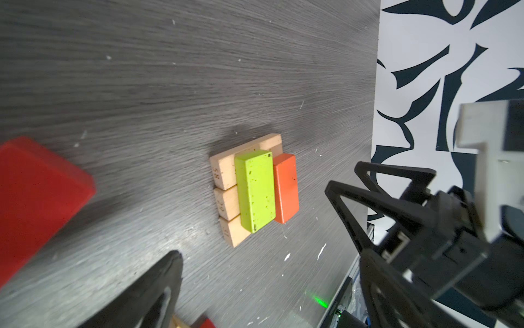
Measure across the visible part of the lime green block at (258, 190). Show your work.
Actual size ≈ 3.1 cm
Edges: (237, 193), (274, 189)
Size in the image = √((274 - 237)² + (193 - 189)²) = 37 px
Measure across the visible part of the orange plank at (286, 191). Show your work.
Actual size ≈ 6.1 cm
Edges: (285, 153), (287, 220)
Size in the image = √((287 - 285)² + (220 - 153)²) = 67 px
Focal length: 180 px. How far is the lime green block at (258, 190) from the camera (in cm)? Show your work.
Depth = focal length · actual size / size in the image = 180 · 3.1 / 37 = 15.1 cm
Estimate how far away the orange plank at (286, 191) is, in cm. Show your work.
Depth = focal length · actual size / size in the image = 180 · 6.1 / 67 = 16.4 cm
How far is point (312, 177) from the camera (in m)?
0.274
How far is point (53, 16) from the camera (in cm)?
8.2
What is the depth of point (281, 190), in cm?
16.7
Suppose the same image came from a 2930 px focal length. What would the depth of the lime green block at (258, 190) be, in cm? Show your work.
Depth = focal length · actual size / size in the image = 2930 · 3.1 / 37 = 245.5 cm
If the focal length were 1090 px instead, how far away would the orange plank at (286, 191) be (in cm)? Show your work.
Depth = focal length · actual size / size in the image = 1090 · 6.1 / 67 = 99.2 cm
